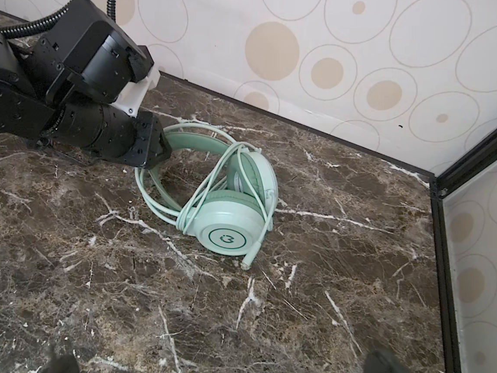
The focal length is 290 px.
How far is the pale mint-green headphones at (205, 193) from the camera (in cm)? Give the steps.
Actual size ≈ 13.1 cm
Endpoints: (183, 233), (237, 141)
Size in the image = √((237 - 183)² + (233 - 141)²) = 107 px
Depth = focal length × actual size / size in the image = 290 × 13.1 / 107 = 35.5 cm
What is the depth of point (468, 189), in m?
0.571
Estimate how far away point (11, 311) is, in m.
0.357
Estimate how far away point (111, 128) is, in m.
0.326
